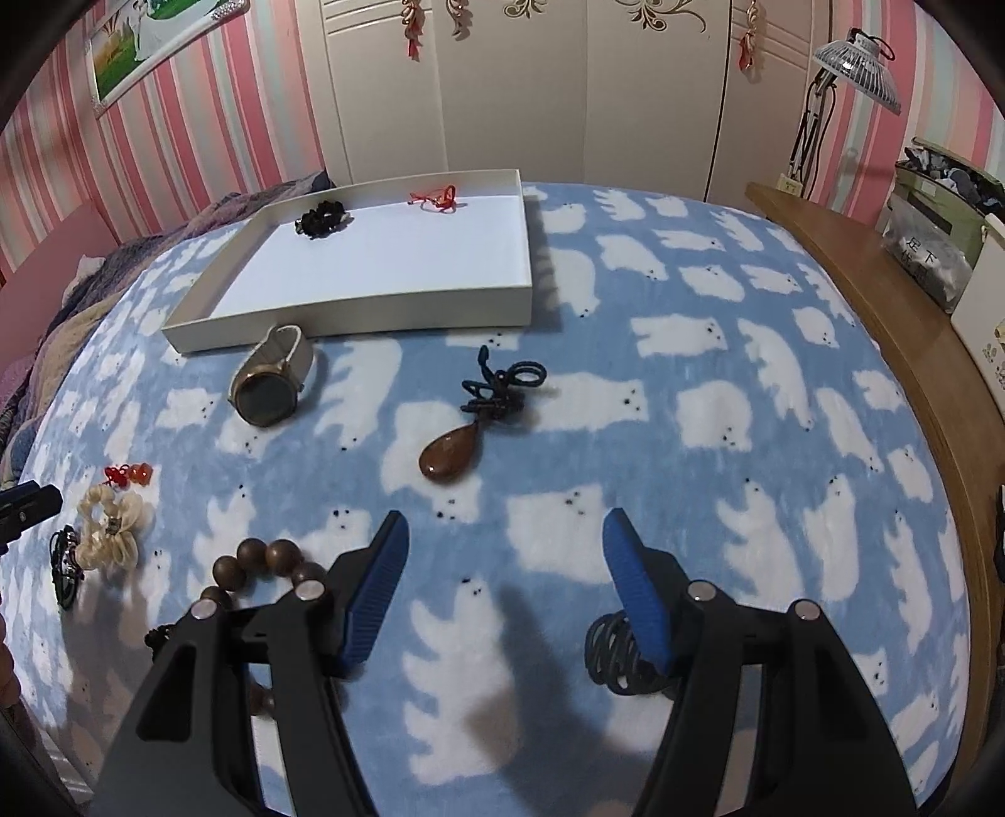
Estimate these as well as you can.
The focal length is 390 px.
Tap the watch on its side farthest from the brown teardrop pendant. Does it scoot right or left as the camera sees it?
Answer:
Right.
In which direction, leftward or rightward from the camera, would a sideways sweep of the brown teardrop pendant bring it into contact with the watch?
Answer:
Leftward.
